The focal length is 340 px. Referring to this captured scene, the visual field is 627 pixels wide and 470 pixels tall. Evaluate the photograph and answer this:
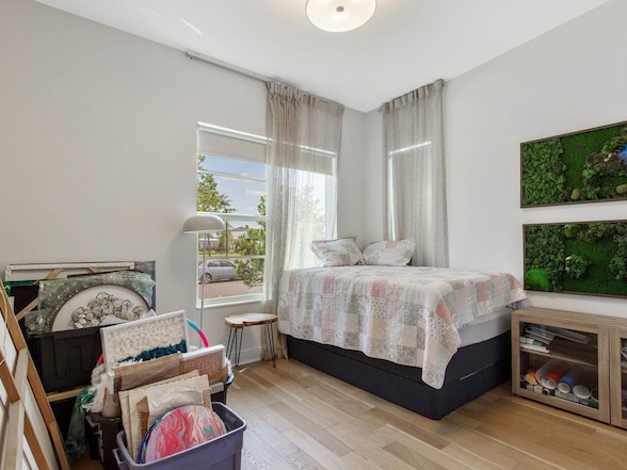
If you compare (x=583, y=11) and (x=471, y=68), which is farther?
(x=471, y=68)

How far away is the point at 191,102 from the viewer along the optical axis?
9.46ft

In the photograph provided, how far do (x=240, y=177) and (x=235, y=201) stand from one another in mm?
245

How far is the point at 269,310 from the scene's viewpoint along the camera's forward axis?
3233 millimetres

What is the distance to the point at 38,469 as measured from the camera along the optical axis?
3.79 ft

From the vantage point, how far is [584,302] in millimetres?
2443

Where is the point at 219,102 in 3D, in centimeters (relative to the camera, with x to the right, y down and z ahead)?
(-85, -120, 304)

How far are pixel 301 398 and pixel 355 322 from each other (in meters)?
0.66

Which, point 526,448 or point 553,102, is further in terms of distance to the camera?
point 553,102

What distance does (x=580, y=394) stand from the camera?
211cm

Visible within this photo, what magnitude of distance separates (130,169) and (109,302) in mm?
1041

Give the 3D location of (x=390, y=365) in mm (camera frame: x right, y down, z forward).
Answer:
(523, 881, 2270)

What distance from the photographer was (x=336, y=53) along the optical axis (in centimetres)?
290

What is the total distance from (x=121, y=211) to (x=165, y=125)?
2.60 ft

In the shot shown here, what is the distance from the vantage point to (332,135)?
3.85m

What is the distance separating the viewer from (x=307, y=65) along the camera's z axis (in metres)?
3.09

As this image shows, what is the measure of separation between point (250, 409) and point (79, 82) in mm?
2564

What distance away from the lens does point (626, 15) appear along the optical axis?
7.53 ft

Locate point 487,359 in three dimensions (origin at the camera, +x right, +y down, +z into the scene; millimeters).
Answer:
(1253, 898, 2414)

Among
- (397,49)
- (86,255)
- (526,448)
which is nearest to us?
(526,448)

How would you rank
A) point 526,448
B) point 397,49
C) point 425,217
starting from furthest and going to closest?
point 425,217 > point 397,49 > point 526,448

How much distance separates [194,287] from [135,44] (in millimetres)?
1981
